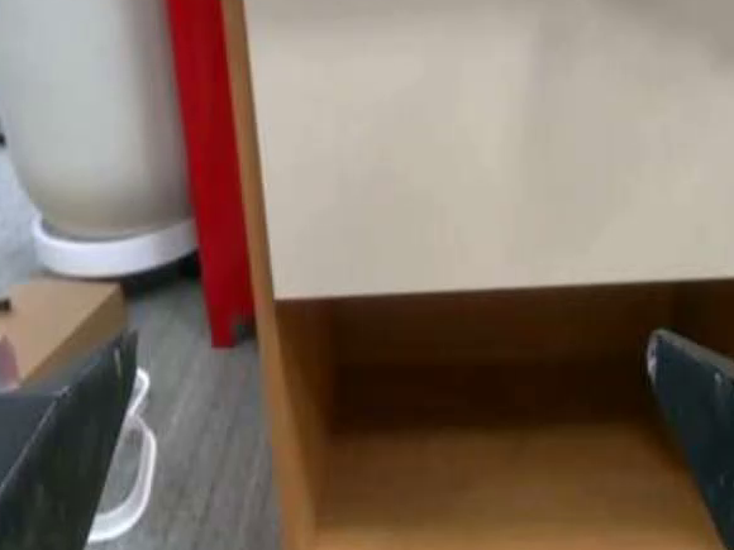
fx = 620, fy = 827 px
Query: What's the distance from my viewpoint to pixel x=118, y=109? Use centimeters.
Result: It's roughly 91.8 cm from the lens.
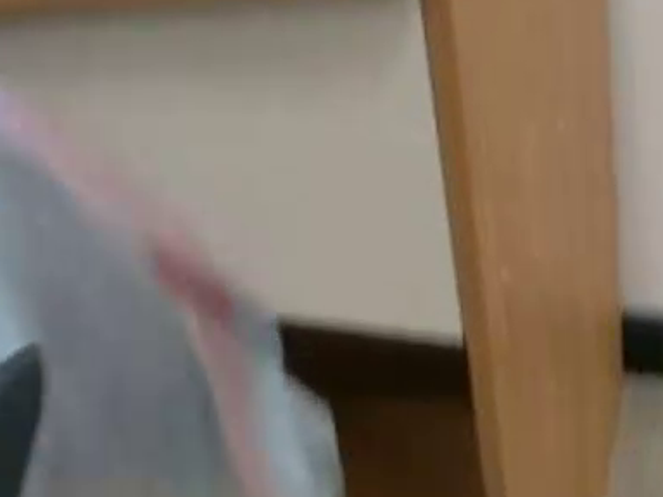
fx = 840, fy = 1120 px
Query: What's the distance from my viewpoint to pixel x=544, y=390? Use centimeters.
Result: It's roughly 54.1 cm from the lens.
